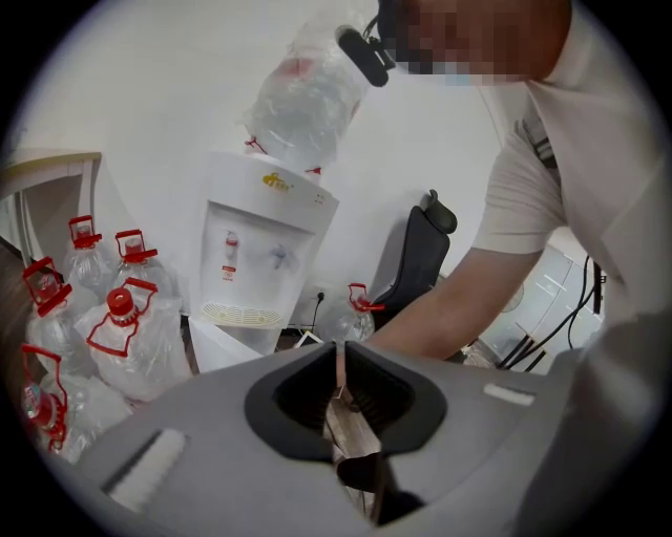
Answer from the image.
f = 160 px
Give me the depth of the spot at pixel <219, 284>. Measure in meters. 0.365
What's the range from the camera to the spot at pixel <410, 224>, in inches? 28.4
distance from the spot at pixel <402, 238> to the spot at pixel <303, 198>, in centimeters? 74.8
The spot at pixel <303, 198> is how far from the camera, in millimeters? 319
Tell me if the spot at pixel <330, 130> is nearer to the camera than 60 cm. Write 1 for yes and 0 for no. 1
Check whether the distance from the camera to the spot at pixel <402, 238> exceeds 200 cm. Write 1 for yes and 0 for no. 0
